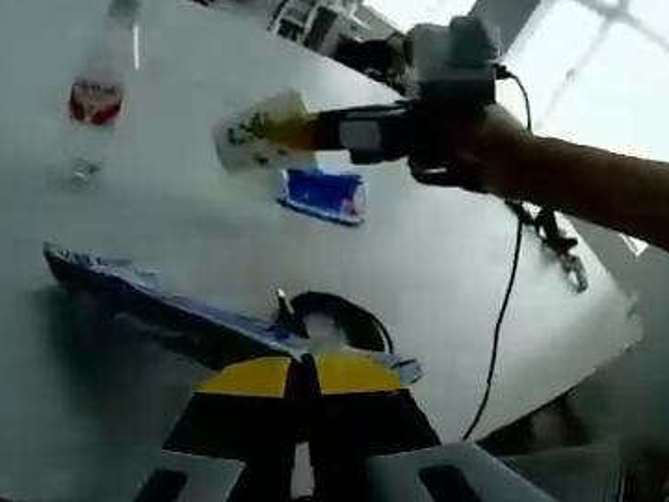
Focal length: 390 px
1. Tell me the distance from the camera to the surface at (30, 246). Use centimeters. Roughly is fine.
23 cm
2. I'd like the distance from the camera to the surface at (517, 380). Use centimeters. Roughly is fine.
48 cm
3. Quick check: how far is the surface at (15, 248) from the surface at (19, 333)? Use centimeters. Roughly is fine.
7 cm
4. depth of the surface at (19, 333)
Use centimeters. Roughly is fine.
19 cm
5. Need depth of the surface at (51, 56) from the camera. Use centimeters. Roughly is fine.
38 cm
